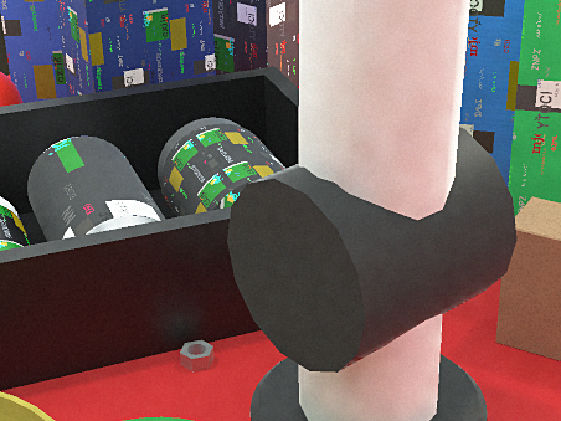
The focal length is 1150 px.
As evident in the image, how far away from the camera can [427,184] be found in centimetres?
45.1

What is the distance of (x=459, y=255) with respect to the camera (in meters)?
0.469

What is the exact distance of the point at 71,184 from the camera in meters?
0.670

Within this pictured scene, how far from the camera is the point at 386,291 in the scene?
1.457ft

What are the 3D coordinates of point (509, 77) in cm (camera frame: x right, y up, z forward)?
(15.1, 8.7, 75.2)

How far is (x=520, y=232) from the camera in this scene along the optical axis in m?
0.594

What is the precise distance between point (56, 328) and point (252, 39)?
397 millimetres

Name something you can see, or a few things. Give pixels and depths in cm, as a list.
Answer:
- nut (196, 355): 61.4 cm

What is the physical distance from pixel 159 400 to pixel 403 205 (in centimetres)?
20.7

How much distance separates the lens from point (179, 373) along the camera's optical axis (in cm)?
61.5

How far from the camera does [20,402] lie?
52.1 centimetres

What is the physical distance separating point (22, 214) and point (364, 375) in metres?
0.358

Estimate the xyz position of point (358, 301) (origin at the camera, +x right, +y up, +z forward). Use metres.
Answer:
(0.030, -0.035, 0.439)

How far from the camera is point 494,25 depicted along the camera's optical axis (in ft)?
2.422
